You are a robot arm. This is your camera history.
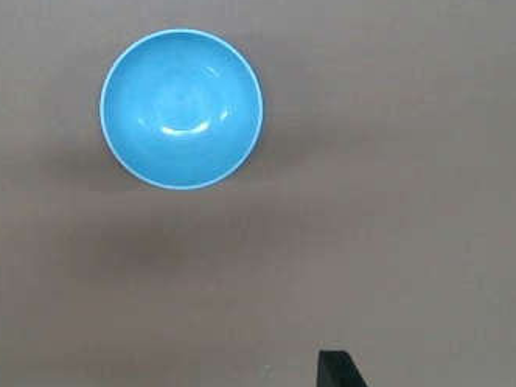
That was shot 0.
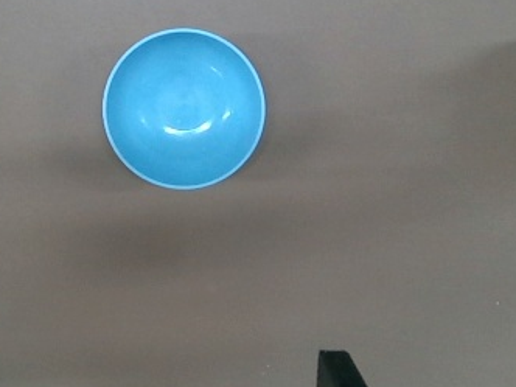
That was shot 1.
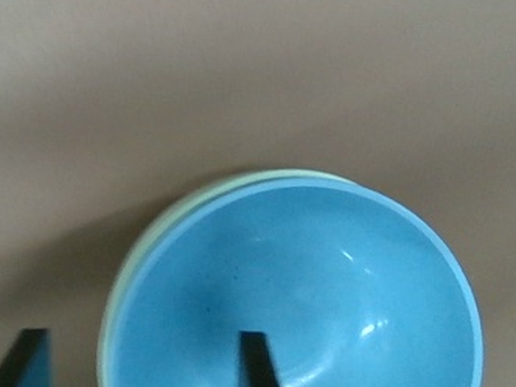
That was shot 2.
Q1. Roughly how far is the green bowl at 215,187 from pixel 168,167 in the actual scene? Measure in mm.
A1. 32 millimeters

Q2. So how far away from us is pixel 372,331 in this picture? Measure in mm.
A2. 267 millimeters

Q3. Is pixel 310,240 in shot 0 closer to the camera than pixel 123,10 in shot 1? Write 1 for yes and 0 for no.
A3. 0

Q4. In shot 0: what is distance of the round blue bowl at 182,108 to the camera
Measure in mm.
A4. 527 millimeters

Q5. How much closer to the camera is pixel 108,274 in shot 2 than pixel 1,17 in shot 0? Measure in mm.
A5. 239 millimeters

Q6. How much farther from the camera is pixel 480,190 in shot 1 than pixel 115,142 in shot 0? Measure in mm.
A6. 104 millimeters

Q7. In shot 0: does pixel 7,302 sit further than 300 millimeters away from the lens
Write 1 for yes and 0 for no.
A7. 1

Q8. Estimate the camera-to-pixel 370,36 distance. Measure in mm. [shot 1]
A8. 546 millimeters

